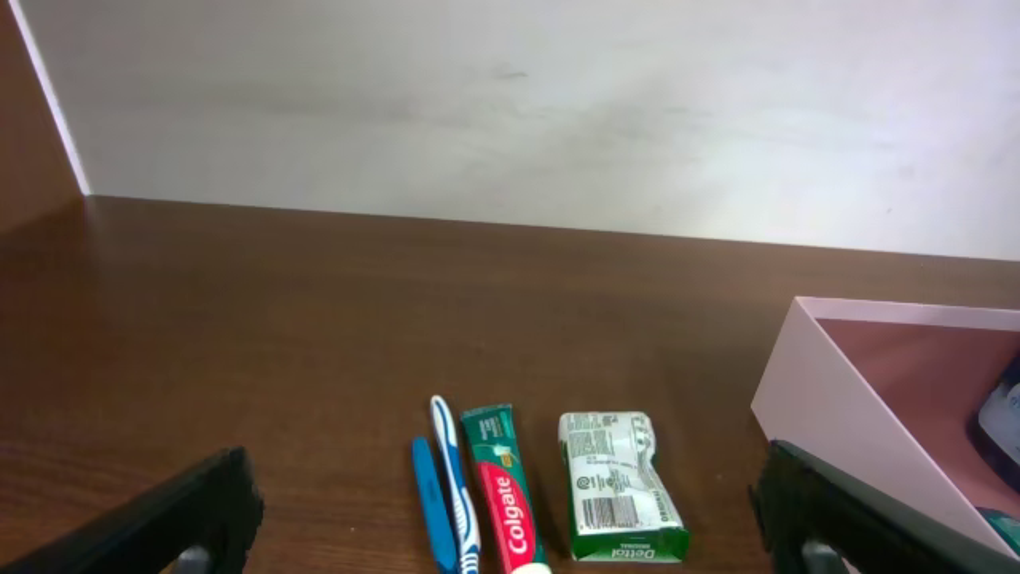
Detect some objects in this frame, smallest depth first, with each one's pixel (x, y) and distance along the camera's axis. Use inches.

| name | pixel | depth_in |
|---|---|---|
| green package | [620, 509] | 9.9 |
| blue white toothbrush | [466, 520] | 10.4 |
| red toothpaste tube | [491, 437] | 12.3 |
| white box | [883, 393] | 13.8 |

